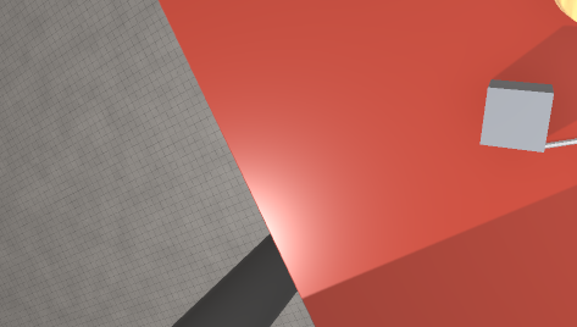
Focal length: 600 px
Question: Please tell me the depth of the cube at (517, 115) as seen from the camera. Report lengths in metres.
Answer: 0.39 m

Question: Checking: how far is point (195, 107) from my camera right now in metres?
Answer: 1.22 m

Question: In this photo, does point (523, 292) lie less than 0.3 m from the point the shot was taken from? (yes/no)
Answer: no

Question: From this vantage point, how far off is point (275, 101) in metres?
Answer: 0.48 m

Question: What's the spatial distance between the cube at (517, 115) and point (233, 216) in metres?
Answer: 0.91 m

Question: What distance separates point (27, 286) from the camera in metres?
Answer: 1.54 m

